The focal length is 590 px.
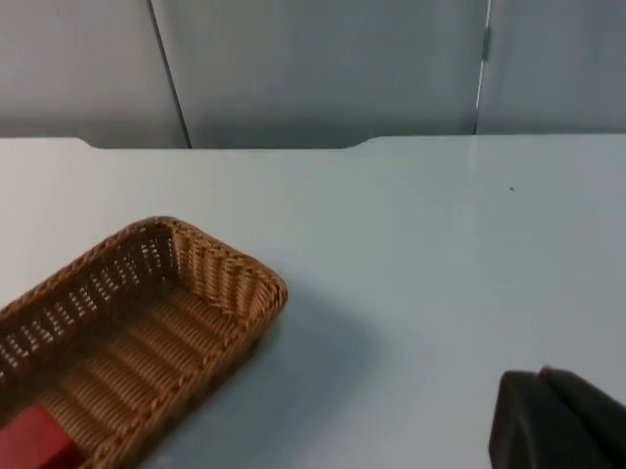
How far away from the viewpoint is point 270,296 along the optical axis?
0.519m

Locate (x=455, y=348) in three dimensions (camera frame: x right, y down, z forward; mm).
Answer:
(125, 85, 522)

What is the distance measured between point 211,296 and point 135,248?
9.0cm

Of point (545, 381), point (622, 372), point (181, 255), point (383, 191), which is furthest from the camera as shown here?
point (383, 191)

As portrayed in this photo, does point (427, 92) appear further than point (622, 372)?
Yes

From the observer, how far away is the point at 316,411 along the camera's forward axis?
48.4cm

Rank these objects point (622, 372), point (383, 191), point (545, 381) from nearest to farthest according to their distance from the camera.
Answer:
point (545, 381), point (622, 372), point (383, 191)

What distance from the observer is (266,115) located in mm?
840

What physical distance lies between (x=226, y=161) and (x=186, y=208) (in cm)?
10.3

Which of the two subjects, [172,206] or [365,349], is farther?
[172,206]

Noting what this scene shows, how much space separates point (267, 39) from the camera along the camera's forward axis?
0.764 m

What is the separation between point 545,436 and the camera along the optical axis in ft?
0.301

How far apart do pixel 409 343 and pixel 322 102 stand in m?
0.408

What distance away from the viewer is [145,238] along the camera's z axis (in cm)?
59.6

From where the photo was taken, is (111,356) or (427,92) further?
(427,92)

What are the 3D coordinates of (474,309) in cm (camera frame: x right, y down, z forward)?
(15.1, 5.4, 55.4)

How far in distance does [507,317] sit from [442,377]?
0.094 meters

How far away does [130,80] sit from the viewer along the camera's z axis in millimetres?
833

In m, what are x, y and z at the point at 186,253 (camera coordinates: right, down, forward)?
(-0.124, 0.002, 0.587)

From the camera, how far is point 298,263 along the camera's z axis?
2.029 feet

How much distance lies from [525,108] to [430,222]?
0.246m

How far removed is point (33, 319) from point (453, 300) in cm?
38.1

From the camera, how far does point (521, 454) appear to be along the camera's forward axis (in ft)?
0.339
